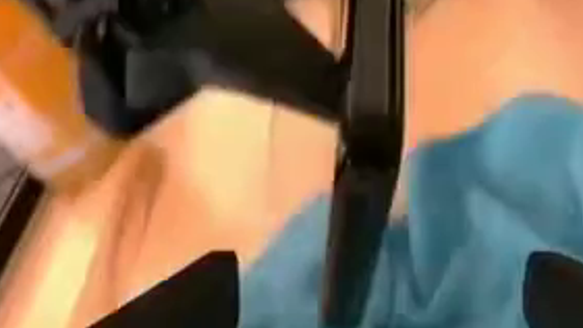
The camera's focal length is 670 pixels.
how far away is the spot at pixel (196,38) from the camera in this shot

The spot at pixel (196,38) sits about 8.5 in away.

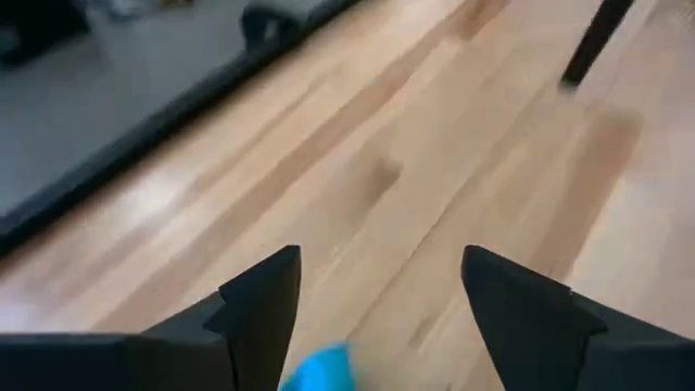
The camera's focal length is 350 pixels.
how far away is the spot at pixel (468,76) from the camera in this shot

The spot at pixel (468,76) sits about 14.4 in away.

